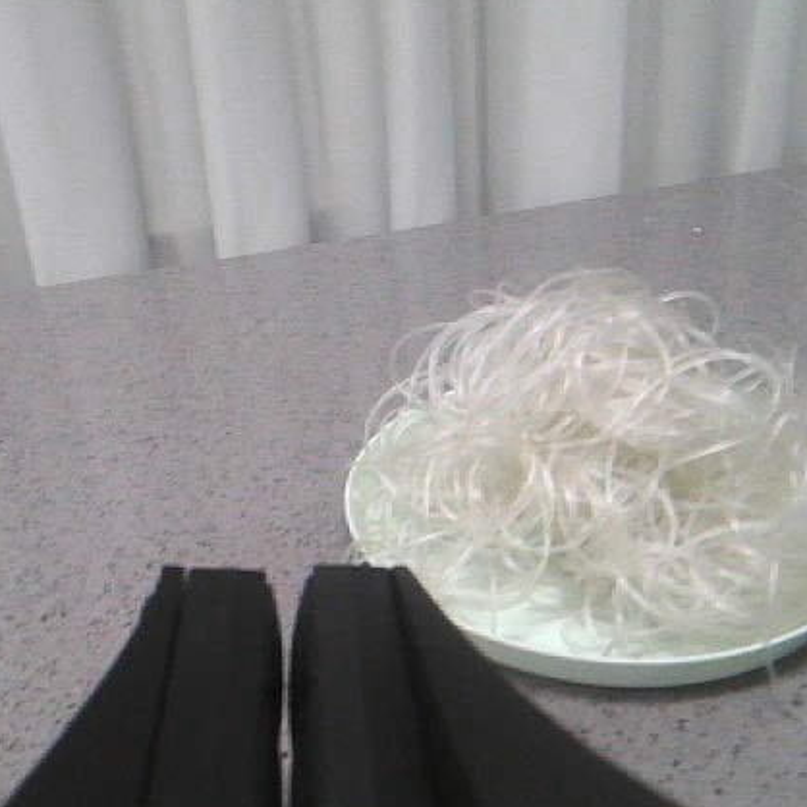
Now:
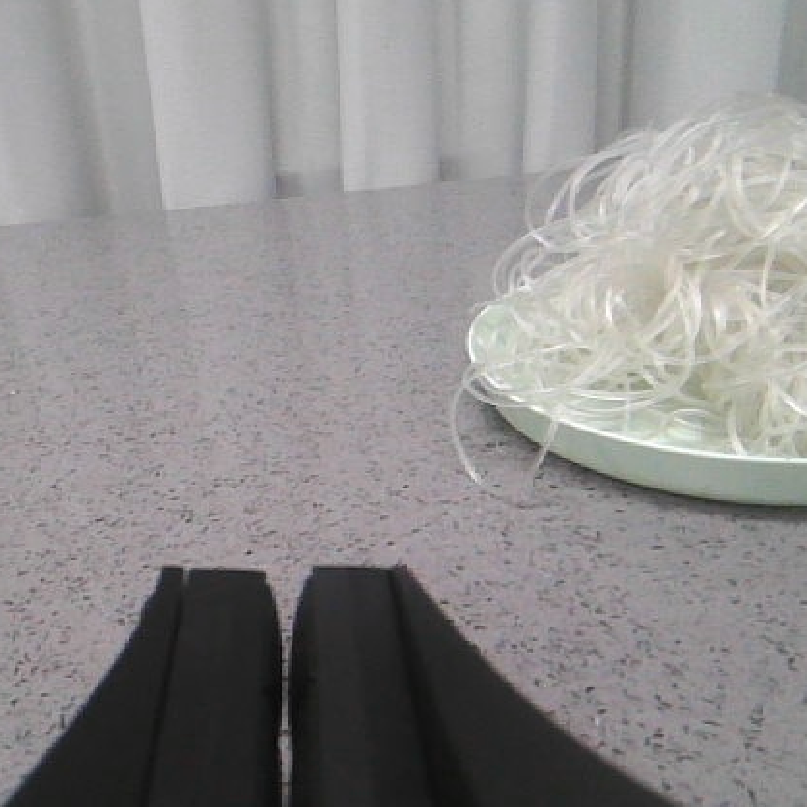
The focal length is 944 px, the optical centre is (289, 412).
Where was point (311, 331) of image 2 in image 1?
[197, 462]
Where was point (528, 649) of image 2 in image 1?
out of view
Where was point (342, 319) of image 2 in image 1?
[227, 444]
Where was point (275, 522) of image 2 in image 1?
hidden
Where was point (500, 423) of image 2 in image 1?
hidden
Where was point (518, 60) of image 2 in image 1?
[378, 122]
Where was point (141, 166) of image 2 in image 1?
[9, 238]
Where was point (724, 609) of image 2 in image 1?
out of view
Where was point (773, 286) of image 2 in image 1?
[616, 473]
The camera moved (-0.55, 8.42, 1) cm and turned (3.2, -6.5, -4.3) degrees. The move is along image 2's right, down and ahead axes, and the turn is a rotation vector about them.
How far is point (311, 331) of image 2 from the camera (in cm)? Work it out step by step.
In image 1: (197, 462)
Lens distortion: small
Without the rotation = (197, 462) rotated by (-3.2, 6.5, 4.3) degrees = (299, 512)
Disparity in y = 512 - 331 = 181 px
Pixels from centre = 512 - 412 = 100 px
Depth = (focal length × move down - pixels from centre × move ahead) / disparity = (944 × 8.42 - 100 × 1) / 181 = (7948.48 - 100) / 181 = 7848.48 / 181 = 43.4 cm
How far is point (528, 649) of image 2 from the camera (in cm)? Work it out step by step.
In image 1: out of view, so can't triangulate
Estimated depth ≈ 22.6 cm
